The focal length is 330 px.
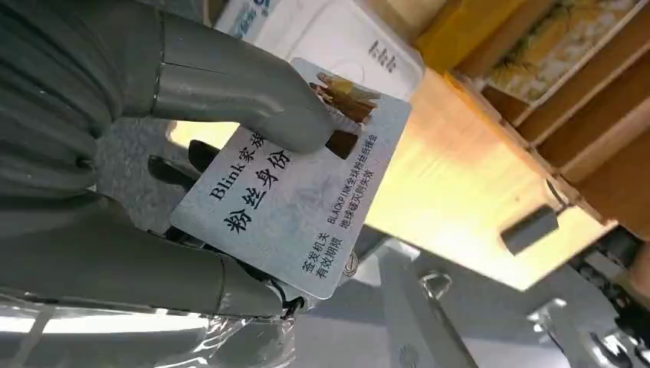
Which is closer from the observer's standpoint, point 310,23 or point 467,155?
point 310,23

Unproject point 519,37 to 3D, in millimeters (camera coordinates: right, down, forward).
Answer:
(103, -79, 175)

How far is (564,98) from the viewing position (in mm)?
192

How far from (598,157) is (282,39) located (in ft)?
0.812

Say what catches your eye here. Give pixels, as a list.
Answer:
- card [295,180]

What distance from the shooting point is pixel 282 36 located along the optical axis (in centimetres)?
18.7

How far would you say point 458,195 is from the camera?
1.194 feet

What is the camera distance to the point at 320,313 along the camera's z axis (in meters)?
1.971

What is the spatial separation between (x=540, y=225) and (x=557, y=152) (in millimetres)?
267

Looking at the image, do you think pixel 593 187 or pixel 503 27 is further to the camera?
pixel 593 187

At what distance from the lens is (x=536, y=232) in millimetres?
435

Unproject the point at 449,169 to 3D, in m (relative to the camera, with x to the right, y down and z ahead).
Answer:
(0.125, -0.017, 0.335)

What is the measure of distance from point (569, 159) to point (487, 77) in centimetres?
7.8

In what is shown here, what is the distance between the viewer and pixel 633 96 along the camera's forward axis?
18.9 cm

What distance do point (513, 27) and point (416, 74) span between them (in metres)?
0.061

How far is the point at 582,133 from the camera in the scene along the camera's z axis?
20.1cm

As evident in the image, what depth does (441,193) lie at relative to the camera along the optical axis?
0.354 meters
